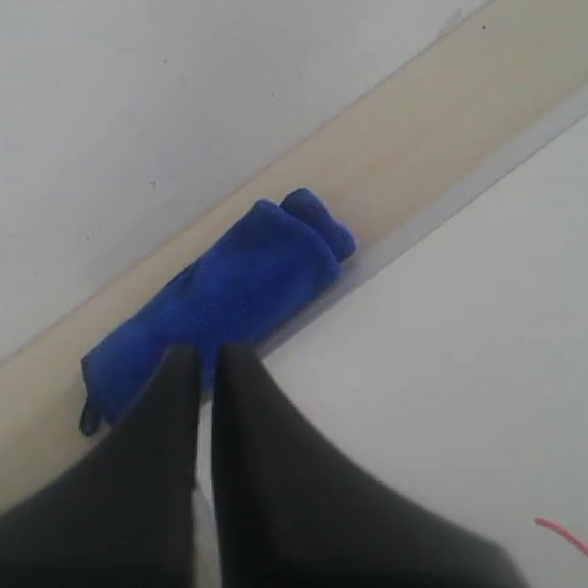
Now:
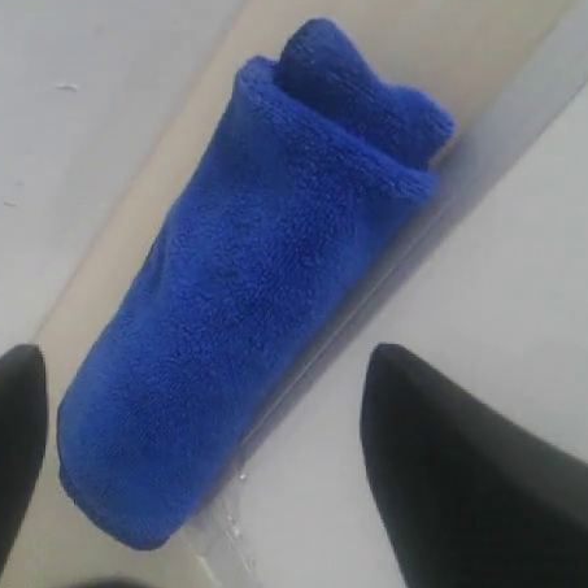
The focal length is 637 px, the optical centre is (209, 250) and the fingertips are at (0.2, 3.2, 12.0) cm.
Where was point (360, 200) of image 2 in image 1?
[315, 263]
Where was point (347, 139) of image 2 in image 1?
[315, 235]
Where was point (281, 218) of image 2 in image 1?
[275, 262]
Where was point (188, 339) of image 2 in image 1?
[209, 312]
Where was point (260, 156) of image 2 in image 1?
[268, 236]
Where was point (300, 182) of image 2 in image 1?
[290, 248]
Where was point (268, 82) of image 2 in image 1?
[277, 206]
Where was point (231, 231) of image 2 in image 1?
[244, 266]
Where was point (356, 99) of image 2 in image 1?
[320, 221]
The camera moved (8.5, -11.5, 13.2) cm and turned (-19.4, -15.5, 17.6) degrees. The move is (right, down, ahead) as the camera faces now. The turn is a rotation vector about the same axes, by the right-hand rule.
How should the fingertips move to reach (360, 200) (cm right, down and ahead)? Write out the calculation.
Same point in image 1: (315, 263)
Lens distortion: small
Corrected for the turn = (315, 263) rotated by (19.4, 15.5, -17.6) degrees = (480, -35)
Shift in y = -35 - 200 = -235 px
Pixels from centre = -35 - 250 = -285 px
Depth = (focal length × move down - pixels from centre × move ahead) / shift = (637 × (-11.5) - (-285) × 13.2) / (-235) = (-7325.5 - (-3762)) / (-235) = -3563.5 / (-235) = 15.2 cm
Right of the camera = (x - centre x) × depth / focal length = (360 - 209) × 15.2 / 637 = 3.6 cm
Down from the camera = (y - centre y) × depth / focal length = (200 - 250) × 15.2 / 637 = -1.2 cm
Offset = (right, down, depth) - fingertips = (3.6, -1.2, 15.2) - (0.2, 3.2, 12.0) = (3.4, -4.4, 3.2) cm
Between the fingers? no
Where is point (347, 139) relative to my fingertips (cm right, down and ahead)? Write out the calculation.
Same point in image 1: (315, 235)
Lens distortion: small
Corrected for the turn = (315, 235) rotated by (19.4, 15.5, -17.6) degrees = (473, -69)
Shift in y = -69 - 139 = -208 px
Pixels from centre = -69 - 250 = -319 px
Depth = (focal length × move down - pixels from centre × move ahead) / shift = (637 × (-11.5) - (-319) × 13.2) / (-208) = (-7325.5 - (-4210.8)) / (-208) = -3114.7 / (-208) = 15.0 cm
Right of the camera = (x - centre x) × depth / focal length = (347 - 209) × 15.0 / 637 = 3.2 cm
Down from the camera = (y - centre y) × depth / focal length = (139 - 250) × 15.0 / 637 = -2.6 cm
Offset = (right, down, depth) - fingertips = (3.2, -2.6, 15.0) - (0.2, 3.2, 12.0) = (3.0, -5.8, 3.0) cm
Between the fingers? no
